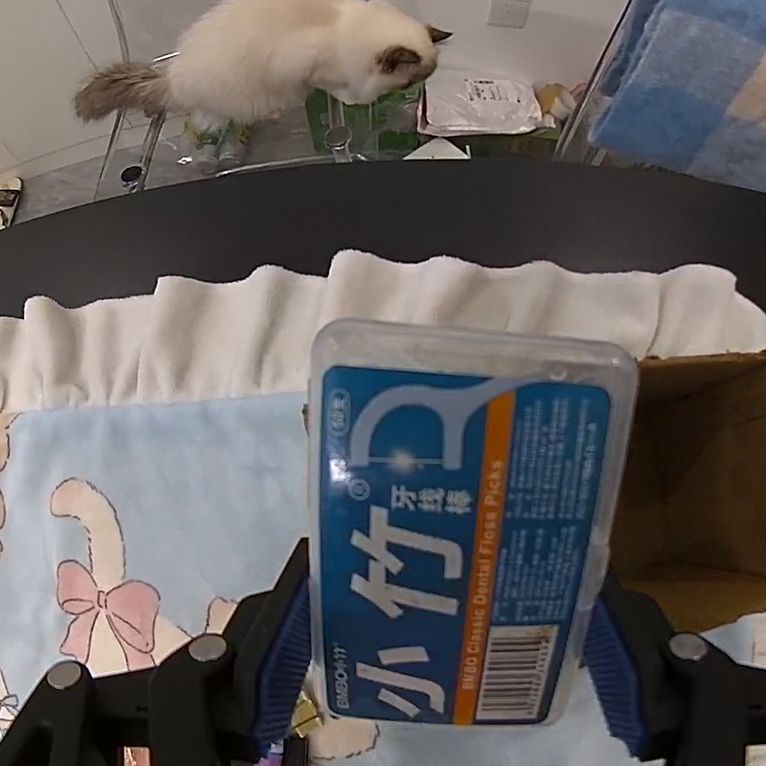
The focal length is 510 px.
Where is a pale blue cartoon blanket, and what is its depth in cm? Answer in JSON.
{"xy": [101, 498], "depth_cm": 28.1}
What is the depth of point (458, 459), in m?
0.081
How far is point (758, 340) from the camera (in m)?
0.334
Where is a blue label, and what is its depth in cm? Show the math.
Position in the image: (466, 523)
Opposite edges: (320, 539), (585, 558)
Size in the image = √((585 − 320)² + (558 − 539)²) = 266 px
Real size ≈ 4.6 cm
Depth = focal length × real size ÷ size in the image = 510 × 4.6 ÷ 266 = 8.8 cm
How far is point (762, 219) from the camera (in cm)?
37.0
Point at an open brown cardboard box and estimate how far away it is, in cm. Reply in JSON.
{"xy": [712, 481], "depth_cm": 24.8}
